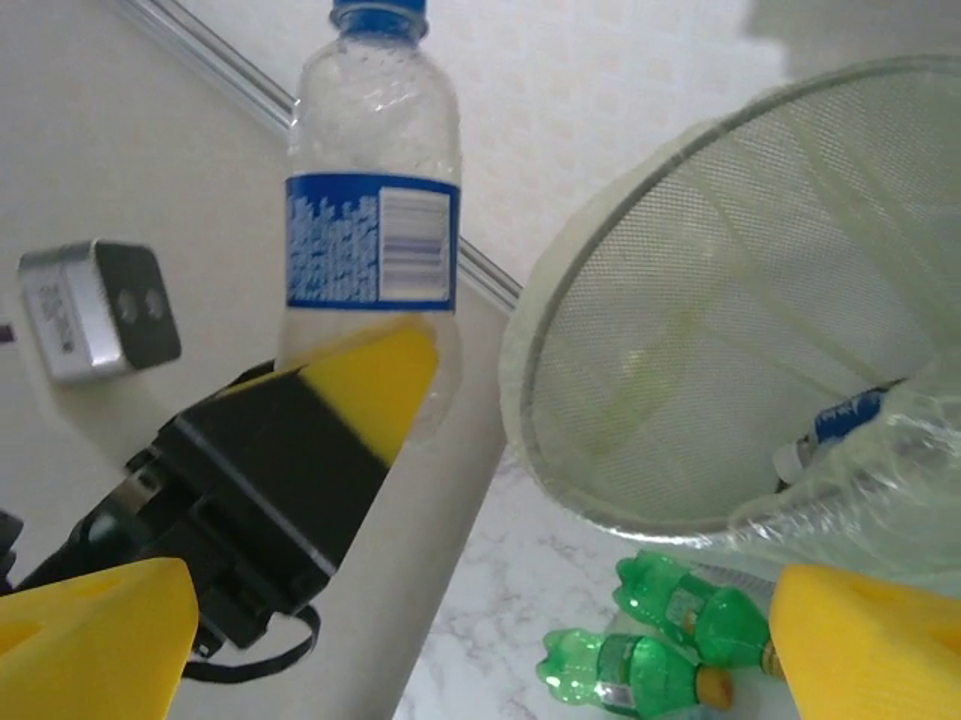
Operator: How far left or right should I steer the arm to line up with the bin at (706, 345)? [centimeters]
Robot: right by 16.1 cm
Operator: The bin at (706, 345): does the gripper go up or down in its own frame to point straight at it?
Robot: down
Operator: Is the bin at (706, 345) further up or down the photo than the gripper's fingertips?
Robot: up
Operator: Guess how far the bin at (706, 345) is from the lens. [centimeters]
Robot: ~43.1 cm
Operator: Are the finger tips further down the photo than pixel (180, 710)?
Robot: no
